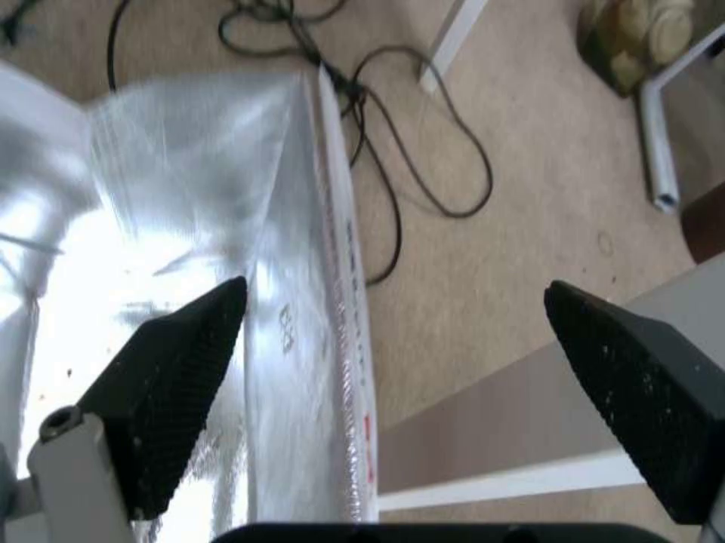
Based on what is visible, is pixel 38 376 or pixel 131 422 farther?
pixel 38 376

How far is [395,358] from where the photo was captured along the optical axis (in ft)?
1.58

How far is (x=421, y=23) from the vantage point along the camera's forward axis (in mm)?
739

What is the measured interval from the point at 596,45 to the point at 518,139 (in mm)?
455

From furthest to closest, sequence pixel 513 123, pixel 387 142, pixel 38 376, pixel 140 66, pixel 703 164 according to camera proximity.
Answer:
pixel 703 164 > pixel 513 123 > pixel 387 142 > pixel 140 66 > pixel 38 376

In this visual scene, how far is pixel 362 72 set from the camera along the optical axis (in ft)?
2.05

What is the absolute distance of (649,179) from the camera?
2.938 feet

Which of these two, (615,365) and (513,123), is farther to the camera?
(513,123)

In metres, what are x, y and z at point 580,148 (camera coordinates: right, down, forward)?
(0.487, -0.207, 0.810)

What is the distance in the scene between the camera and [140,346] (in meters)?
0.08

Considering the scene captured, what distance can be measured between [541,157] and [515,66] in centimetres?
18.6

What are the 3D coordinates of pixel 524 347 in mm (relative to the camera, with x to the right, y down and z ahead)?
(258, 90, 580)

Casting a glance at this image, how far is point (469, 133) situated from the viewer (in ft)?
2.22

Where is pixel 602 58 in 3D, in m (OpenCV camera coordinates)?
(0.641, -0.429, 0.964)

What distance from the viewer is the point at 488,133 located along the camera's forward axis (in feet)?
2.30

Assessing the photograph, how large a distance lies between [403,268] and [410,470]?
248 mm

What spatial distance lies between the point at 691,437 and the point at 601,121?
1.02m

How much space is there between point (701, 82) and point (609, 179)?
2.530 ft

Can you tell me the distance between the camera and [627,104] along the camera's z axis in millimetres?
973

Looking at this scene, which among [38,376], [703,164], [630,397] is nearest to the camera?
[630,397]

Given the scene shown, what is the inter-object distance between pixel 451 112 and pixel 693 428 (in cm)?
66.1

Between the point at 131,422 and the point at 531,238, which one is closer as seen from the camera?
the point at 131,422

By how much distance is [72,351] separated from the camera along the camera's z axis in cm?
34.4
